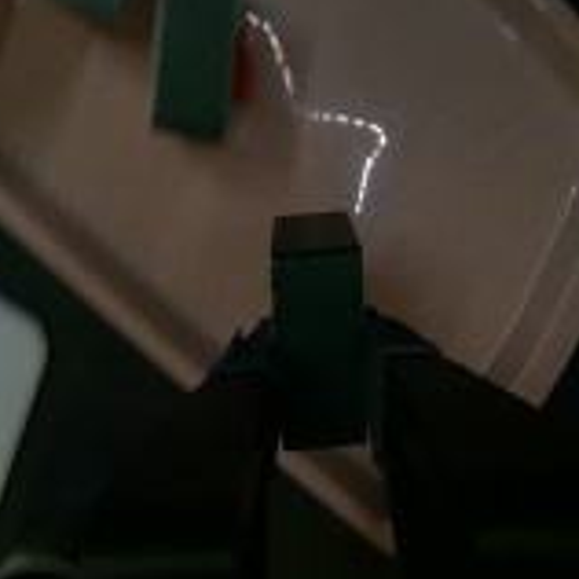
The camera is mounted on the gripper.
The camera sees the pink tray @ (518, 82) at a depth of 191 millimeters.
From the look of it, point (346, 298) is 120 millimeters from the camera.
The straight-line distance between point (346, 298) and the pink tray @ (518, 82) is 110 millimeters.
Seen from the camera, point (16, 463) lies at a depth of 212 millimeters.
Measured in 3D, the distance from point (507, 97) to point (16, 463) is 201 millimeters.
